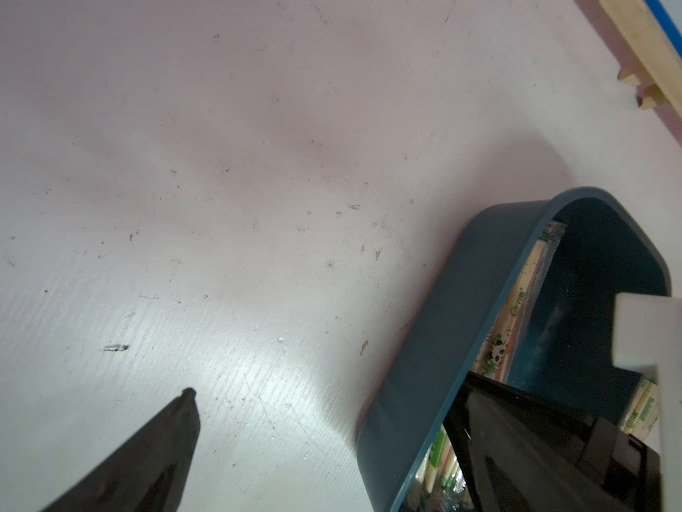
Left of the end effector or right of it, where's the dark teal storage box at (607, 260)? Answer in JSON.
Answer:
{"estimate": "right"}
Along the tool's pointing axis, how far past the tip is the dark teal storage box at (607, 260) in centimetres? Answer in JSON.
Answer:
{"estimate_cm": 13.2}
